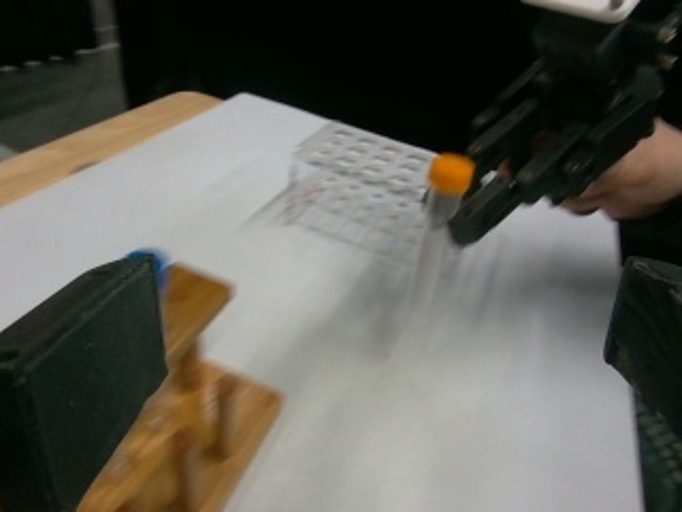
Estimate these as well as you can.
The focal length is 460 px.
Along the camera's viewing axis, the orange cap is 22.7 cm out.
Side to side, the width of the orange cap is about 2.1 cm.
